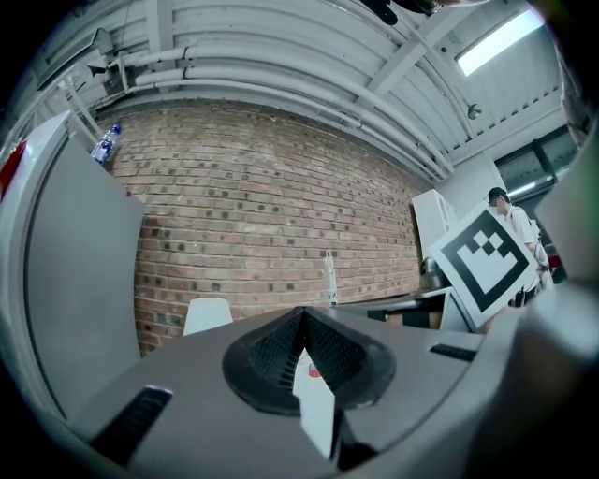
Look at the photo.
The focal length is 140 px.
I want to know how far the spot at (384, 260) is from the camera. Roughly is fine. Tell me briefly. It's roughly 981 mm from the lens.
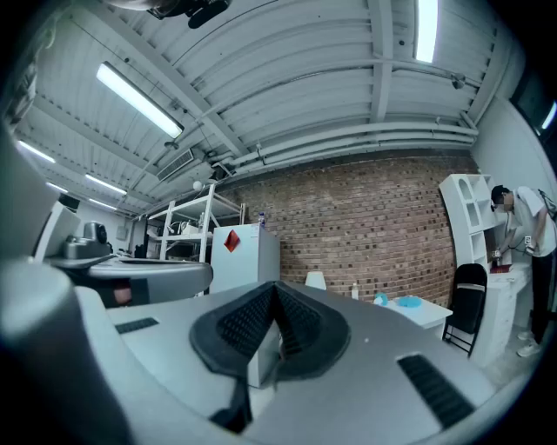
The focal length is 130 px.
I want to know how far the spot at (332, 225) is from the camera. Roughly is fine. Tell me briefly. It's roughly 1395 mm from the lens.
